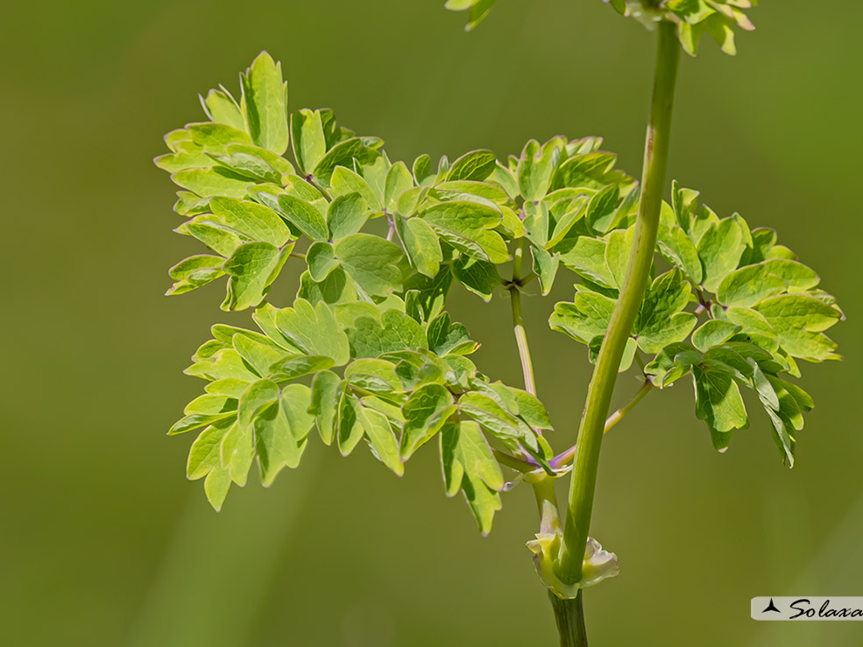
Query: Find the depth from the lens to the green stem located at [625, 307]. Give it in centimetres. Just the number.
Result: 24.0
